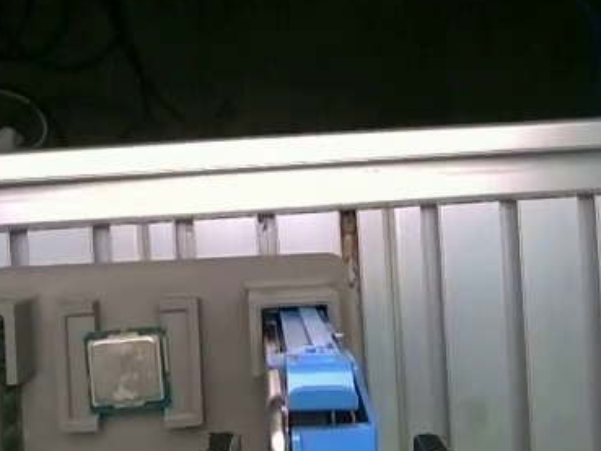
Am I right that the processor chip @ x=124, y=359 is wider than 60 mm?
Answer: no
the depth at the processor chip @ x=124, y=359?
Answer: About 289 mm.
